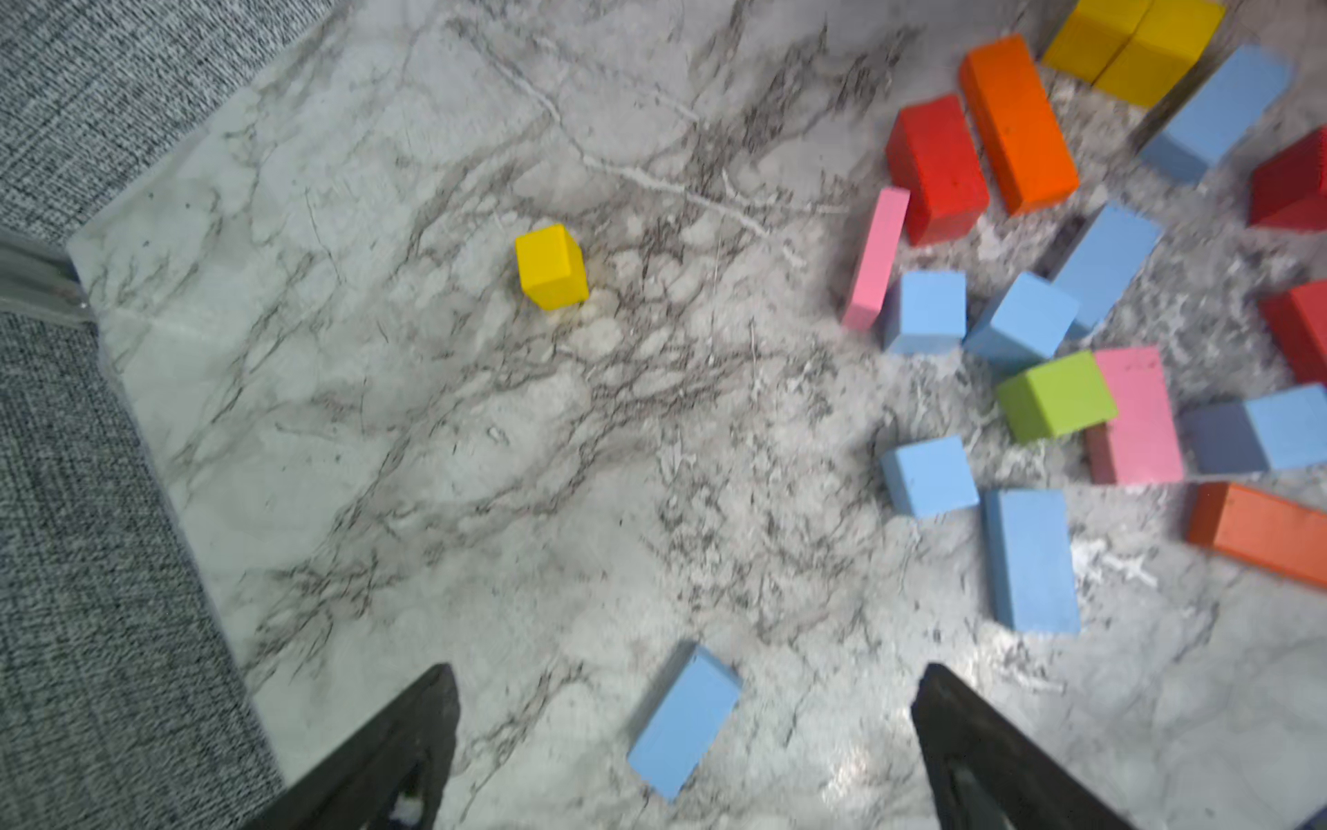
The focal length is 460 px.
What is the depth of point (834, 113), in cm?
26.9
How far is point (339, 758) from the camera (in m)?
0.071
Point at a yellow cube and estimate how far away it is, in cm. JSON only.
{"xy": [550, 263], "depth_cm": 25.0}
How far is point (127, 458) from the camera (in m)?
0.301
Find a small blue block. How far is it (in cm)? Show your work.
Location: (679, 733)
Endpoints: (658, 706), (712, 741)
Span in pixels = √((712 − 658)² + (741 − 706)²) = 64 px
Physical span ≈ 2.9 cm
Depth = focal length × physical span / span in pixels = 460 × 2.9 / 64 = 20.8 cm
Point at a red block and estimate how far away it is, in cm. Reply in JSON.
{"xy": [928, 151], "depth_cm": 22.9}
